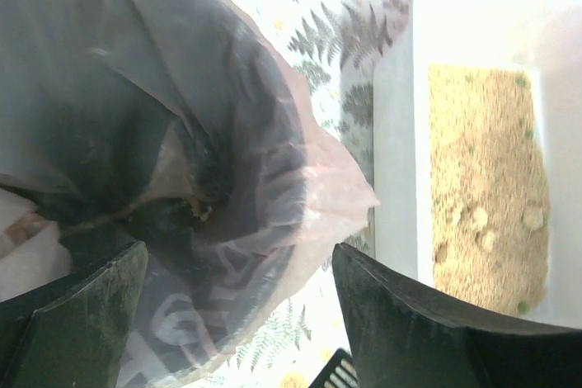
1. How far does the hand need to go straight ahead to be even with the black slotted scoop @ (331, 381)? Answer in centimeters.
3.3 cm.
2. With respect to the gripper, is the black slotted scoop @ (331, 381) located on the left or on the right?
Right, no doubt.
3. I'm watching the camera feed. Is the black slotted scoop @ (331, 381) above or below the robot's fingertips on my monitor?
In the 2D image, the black slotted scoop @ (331, 381) is below the robot's fingertips.
